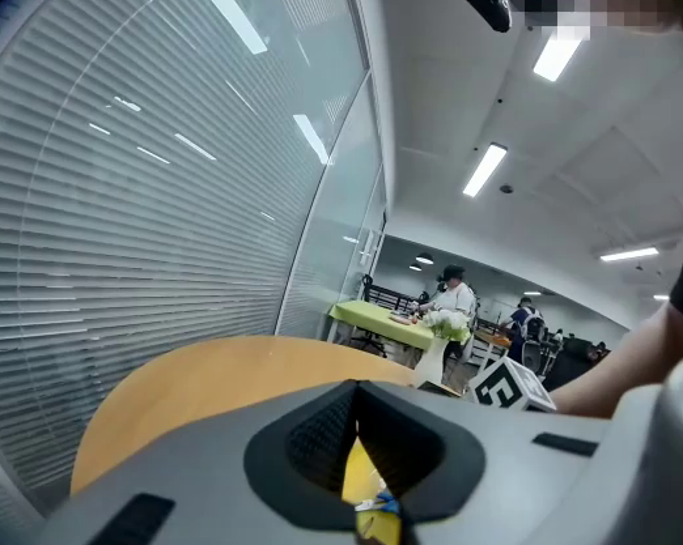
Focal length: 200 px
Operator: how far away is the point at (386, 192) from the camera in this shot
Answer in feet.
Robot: From the lens, the point at (386, 192) is about 9 ft away.
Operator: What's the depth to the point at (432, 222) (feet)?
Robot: By my estimate, the point at (432, 222) is 13 ft from the camera.
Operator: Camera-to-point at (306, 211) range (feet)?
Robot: From where the picture was taken, the point at (306, 211) is about 3 ft away.
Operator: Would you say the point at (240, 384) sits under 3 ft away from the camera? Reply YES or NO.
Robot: YES.
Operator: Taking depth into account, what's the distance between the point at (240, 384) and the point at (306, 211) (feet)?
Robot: The point at (240, 384) and the point at (306, 211) sit about 3 ft from each other.
